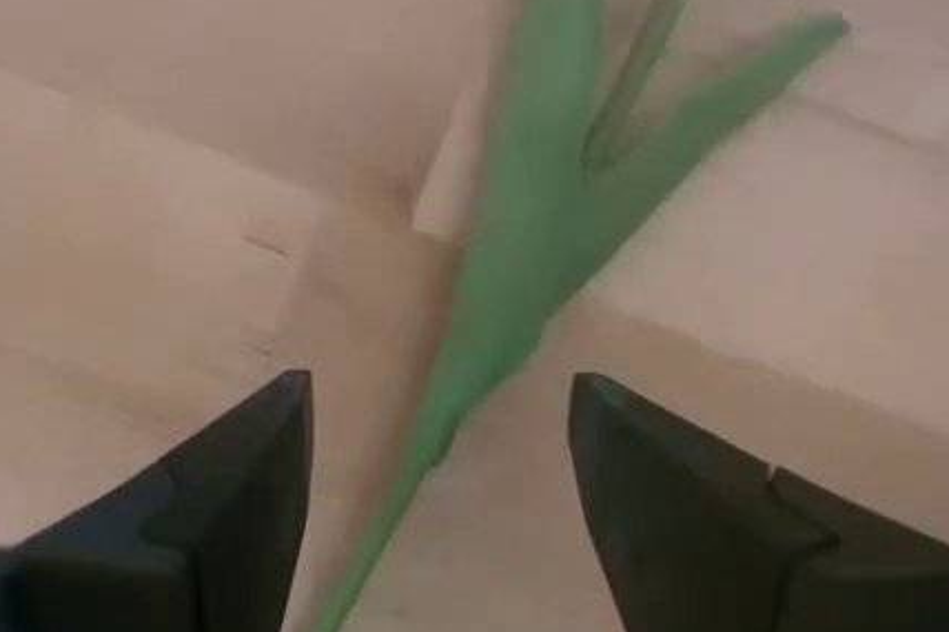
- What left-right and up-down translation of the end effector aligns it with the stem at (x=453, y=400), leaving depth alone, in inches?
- Right 0.1 inches, down 0.5 inches.
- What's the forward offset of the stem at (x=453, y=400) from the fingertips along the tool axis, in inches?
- 0.7 inches.
